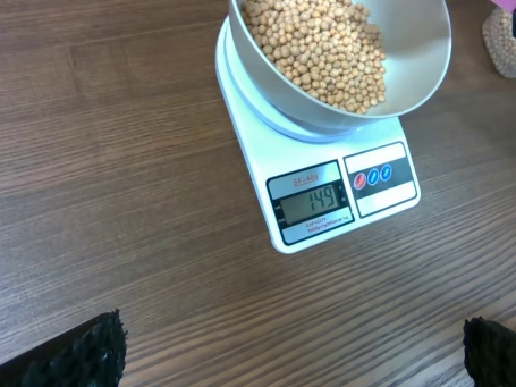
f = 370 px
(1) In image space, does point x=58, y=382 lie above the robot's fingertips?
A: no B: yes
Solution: A
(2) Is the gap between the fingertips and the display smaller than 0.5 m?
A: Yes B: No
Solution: A
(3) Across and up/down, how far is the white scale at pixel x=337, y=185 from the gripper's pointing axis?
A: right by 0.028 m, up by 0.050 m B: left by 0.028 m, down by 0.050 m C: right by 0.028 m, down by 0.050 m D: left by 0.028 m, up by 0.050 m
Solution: C
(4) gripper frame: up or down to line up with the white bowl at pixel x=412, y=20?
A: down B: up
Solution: B
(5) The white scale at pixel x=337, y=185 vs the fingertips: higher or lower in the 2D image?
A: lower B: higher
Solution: B
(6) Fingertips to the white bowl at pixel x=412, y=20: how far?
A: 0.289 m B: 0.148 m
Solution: A
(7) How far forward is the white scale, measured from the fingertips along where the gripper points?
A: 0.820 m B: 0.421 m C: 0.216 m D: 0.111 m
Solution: C
